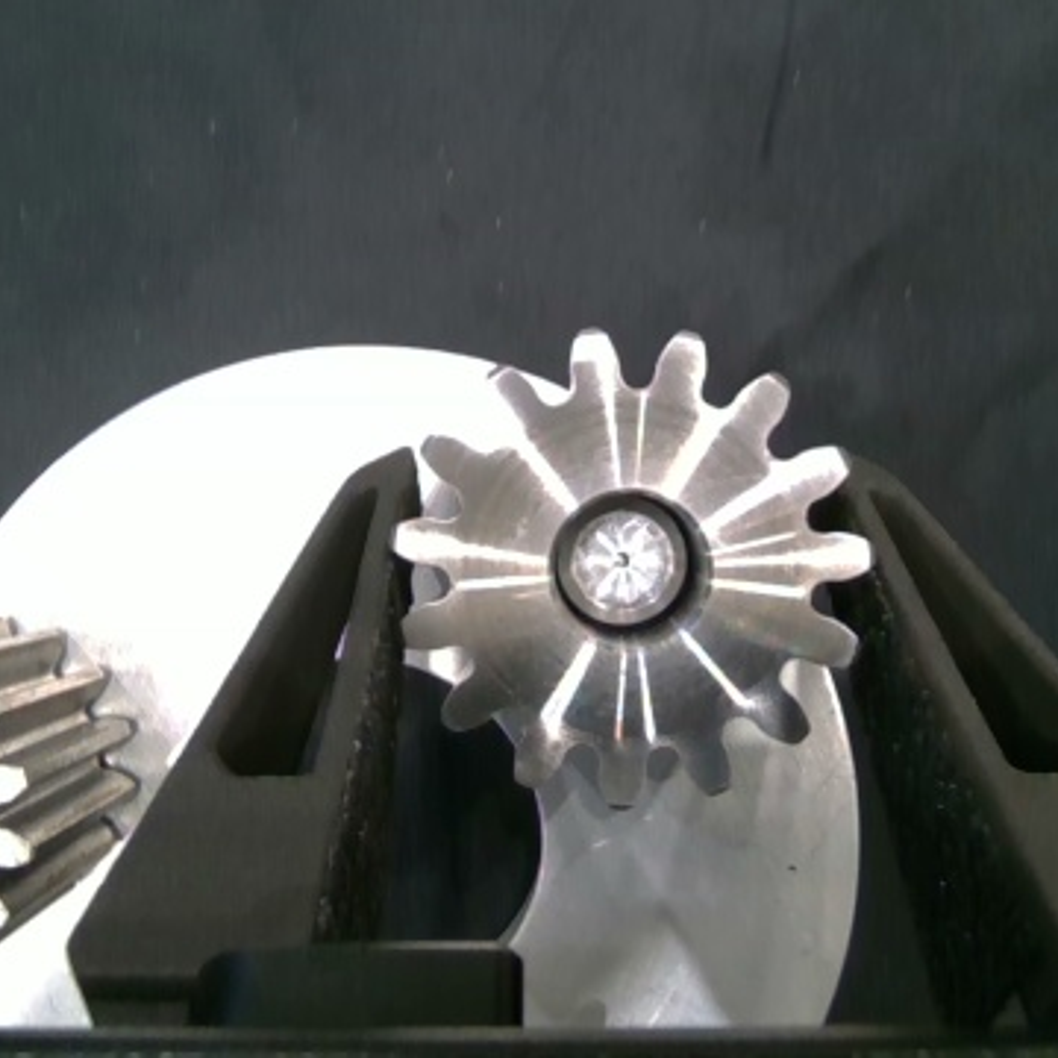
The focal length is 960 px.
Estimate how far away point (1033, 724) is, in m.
0.09
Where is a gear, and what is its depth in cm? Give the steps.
Position in the image: (633, 556)
Edge pixels: (606, 339), (657, 748)
Apparent span = sqrt((657 - 606)**2 + (748 - 339)**2) = 412 px
Physical span ~ 4.2 cm
Distance = focal length * physical span / apparent span = 960 * 4.2 / 412 = 9.8 cm
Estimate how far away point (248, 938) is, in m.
0.07
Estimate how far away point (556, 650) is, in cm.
9.6
